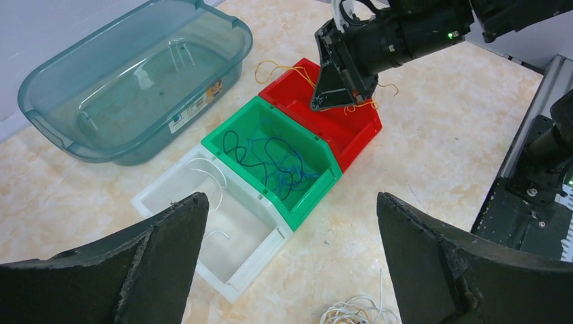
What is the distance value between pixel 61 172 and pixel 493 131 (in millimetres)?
765

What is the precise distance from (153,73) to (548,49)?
2.849ft

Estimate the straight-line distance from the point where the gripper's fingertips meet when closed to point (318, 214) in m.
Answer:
0.314

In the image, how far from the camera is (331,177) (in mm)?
447

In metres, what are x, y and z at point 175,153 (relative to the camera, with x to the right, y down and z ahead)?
(-0.199, -0.015, 0.499)

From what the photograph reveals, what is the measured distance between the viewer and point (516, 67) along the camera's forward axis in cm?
63.4

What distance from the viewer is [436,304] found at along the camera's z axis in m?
0.087

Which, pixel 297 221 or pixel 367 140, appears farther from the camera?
pixel 367 140

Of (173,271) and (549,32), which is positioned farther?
(549,32)

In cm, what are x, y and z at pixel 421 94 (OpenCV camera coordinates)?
(26.2, -13.7, 58.4)

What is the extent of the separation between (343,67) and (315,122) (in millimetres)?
202

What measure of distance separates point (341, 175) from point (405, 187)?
0.115 metres

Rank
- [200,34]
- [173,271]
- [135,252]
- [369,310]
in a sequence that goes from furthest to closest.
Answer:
[200,34]
[369,310]
[173,271]
[135,252]

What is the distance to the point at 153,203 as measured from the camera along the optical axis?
0.393 meters

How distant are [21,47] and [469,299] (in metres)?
0.666

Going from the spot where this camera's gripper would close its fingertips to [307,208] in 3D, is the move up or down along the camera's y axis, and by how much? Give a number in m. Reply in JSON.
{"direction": "down", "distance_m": 0.048}

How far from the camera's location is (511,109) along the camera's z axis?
57.3 cm

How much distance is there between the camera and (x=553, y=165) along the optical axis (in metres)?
0.473

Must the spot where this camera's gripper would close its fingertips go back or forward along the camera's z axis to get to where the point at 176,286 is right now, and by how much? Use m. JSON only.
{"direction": "back", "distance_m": 0.039}

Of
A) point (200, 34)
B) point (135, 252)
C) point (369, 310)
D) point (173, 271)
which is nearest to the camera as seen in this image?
point (135, 252)

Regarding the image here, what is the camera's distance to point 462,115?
56.2 cm

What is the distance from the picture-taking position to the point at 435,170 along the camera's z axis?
1.637 ft

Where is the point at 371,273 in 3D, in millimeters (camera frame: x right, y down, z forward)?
(114, 158, 414)

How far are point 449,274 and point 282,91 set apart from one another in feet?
1.496

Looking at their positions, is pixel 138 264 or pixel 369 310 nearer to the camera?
pixel 138 264

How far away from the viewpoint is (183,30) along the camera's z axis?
24.51 inches

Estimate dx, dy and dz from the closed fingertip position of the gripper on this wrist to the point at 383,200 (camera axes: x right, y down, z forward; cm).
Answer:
(4.4, -0.1, -1.1)
